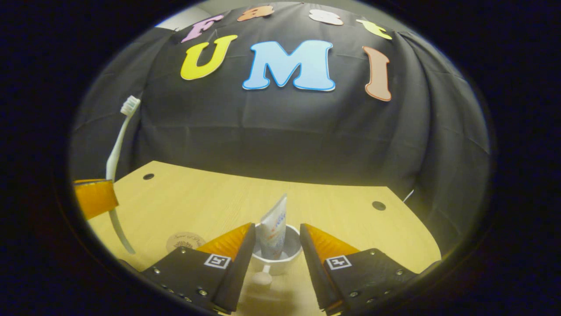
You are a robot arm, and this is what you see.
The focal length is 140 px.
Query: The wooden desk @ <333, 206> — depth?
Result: About 34.3 centimetres.
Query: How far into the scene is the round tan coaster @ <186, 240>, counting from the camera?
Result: Depth: 18.3 centimetres.
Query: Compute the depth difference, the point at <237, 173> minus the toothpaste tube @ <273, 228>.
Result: About 44.9 centimetres.
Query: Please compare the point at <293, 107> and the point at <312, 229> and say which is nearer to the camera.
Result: Going with the point at <312, 229>.
